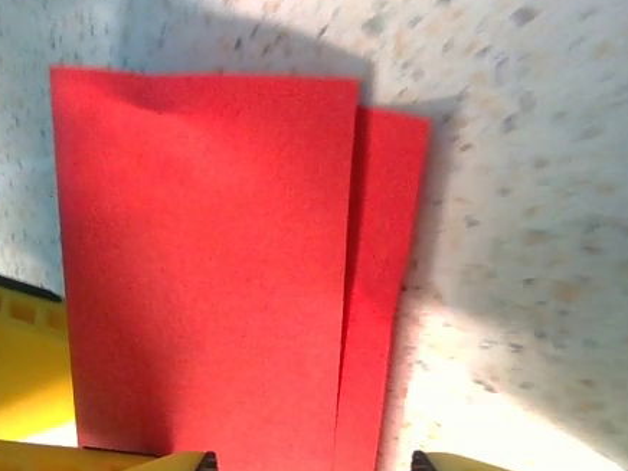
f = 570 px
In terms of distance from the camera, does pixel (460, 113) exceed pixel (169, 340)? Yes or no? No
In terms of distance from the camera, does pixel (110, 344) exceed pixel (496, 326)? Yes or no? Yes
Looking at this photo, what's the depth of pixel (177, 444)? About 140 mm
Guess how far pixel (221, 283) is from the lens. About 128 mm
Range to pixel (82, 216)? About 137 mm
